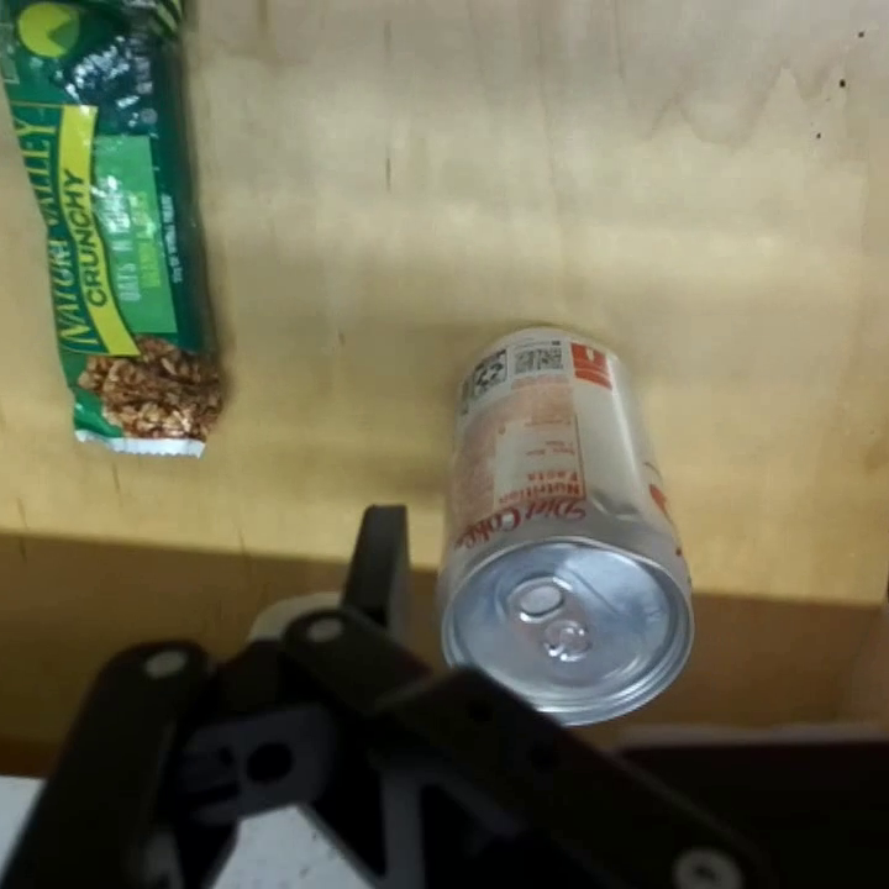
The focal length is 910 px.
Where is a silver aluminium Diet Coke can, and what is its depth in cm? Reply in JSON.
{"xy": [559, 525], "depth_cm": 18.3}
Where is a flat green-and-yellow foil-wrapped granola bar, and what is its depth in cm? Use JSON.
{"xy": [111, 235], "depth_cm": 22.5}
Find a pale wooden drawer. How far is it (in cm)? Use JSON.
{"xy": [747, 221], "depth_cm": 25.0}
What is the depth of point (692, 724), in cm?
33.6
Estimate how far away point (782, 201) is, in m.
0.248
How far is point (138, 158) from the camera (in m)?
0.219
